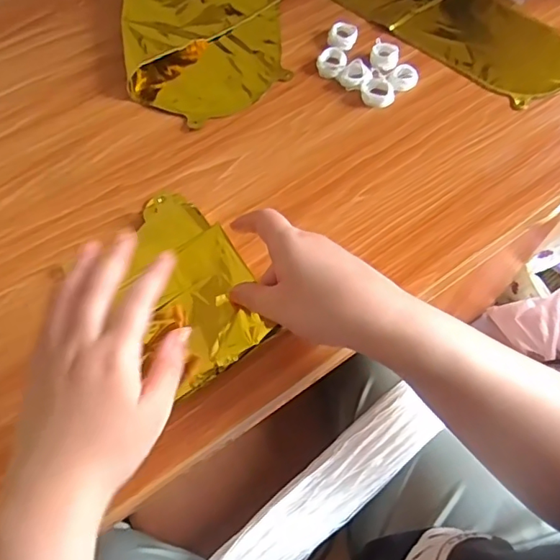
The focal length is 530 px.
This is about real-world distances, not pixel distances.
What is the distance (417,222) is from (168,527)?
44.4cm

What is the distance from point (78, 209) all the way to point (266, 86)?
21.4 cm

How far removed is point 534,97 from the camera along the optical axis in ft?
1.66

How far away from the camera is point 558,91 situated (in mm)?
508

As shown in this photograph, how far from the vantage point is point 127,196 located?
46.4cm

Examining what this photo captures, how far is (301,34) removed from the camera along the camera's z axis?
1.804 ft

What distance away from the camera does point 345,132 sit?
1.621 feet

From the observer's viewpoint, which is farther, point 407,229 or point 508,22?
point 508,22

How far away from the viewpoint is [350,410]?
616mm

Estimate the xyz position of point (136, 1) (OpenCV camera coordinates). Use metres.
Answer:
(-0.149, -0.289, 0.549)

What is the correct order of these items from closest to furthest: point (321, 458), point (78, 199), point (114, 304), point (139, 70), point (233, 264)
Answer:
1. point (114, 304)
2. point (233, 264)
3. point (78, 199)
4. point (139, 70)
5. point (321, 458)

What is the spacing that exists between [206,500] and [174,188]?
0.37 m

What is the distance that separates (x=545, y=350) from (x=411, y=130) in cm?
60.4

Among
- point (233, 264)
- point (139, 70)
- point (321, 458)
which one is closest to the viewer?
point (233, 264)

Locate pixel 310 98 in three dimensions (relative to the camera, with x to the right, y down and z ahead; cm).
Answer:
(3.0, -17.5, 51.1)

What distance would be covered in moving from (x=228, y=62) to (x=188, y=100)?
0.06 m

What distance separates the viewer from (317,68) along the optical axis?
1.726ft

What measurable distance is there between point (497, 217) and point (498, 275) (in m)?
0.57

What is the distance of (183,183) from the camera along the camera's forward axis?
46.8 cm

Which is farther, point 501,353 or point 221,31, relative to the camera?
point 221,31

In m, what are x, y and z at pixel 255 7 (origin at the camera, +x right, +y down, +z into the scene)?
(-0.027, -0.291, 0.566)

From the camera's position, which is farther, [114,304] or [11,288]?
[11,288]

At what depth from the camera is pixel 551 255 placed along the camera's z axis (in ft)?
3.35
